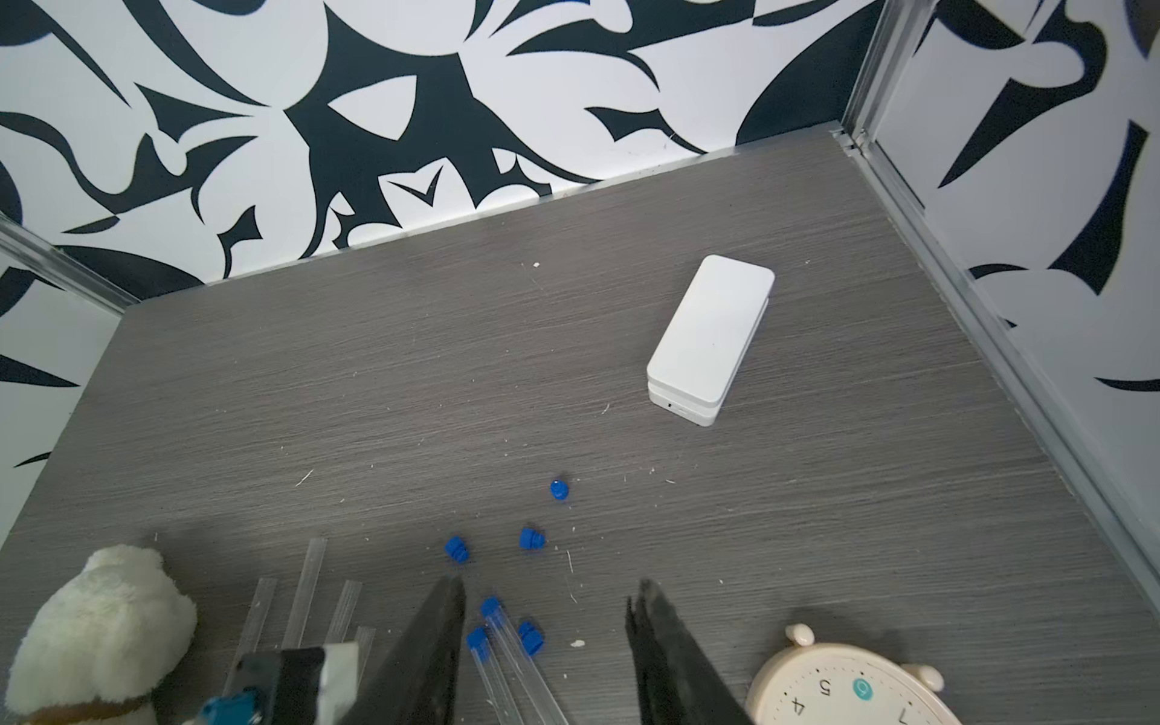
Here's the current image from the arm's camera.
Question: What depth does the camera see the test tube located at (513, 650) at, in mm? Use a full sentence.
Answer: The test tube located at (513, 650) appears at a camera distance of 335 mm.

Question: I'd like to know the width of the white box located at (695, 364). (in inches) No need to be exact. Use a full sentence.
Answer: In reality, the white box located at (695, 364) is 3 in wide.

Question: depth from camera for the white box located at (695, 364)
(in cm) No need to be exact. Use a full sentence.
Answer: The estimated depth of the white box located at (695, 364) from the camera is 36 cm.

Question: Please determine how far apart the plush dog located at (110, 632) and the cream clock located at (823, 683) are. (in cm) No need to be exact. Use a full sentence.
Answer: The segment joining the plush dog located at (110, 632) and the cream clock located at (823, 683) has a length of 53 cm.

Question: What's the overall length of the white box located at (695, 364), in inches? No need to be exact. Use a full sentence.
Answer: The object referred to as the white box located at (695, 364) is roughly 6 in long.

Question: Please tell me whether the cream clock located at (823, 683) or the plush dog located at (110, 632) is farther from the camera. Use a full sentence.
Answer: From the camera's viewpoint, the farther of the cream clock located at (823, 683) and the plush dog located at (110, 632) is the plush dog.

